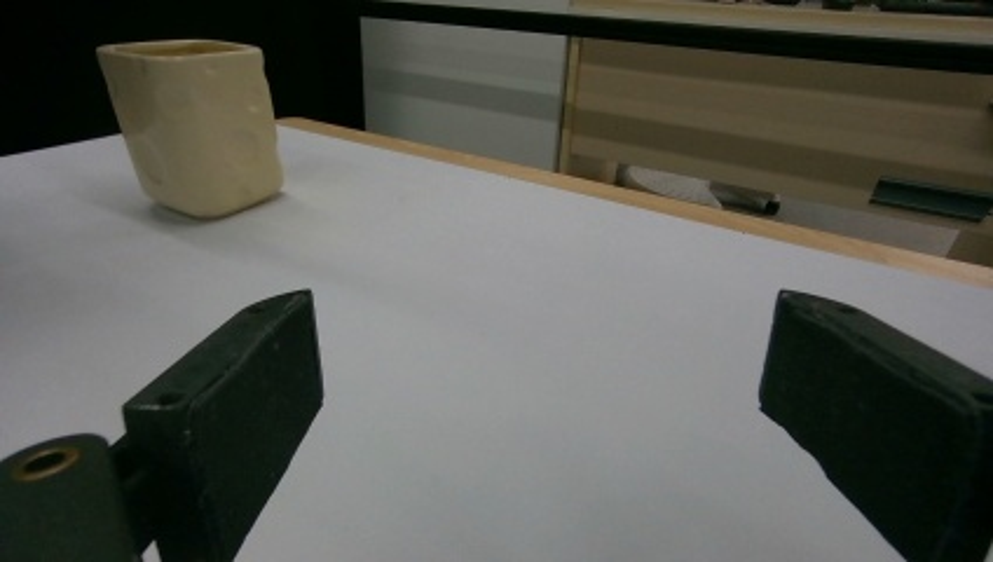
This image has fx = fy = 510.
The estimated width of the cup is 10.1cm.
